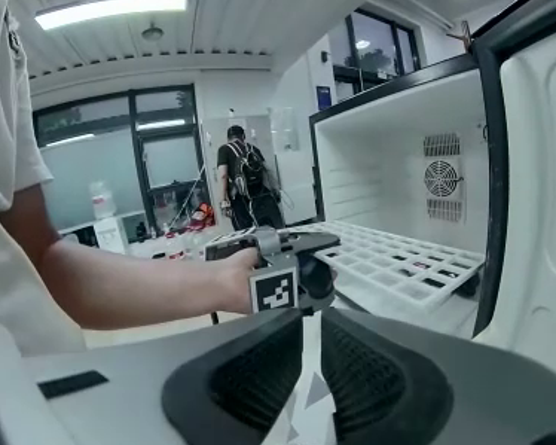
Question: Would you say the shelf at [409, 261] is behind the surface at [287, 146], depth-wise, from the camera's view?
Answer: No

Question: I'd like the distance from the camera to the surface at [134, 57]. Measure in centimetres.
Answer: Somewhere near 236.5 centimetres.

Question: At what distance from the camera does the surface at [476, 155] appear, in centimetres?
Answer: That's 31.4 centimetres.

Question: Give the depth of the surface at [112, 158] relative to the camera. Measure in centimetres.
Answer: Close to 279.0 centimetres.

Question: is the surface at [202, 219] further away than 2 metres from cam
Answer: Yes

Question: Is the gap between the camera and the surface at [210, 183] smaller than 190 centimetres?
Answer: No

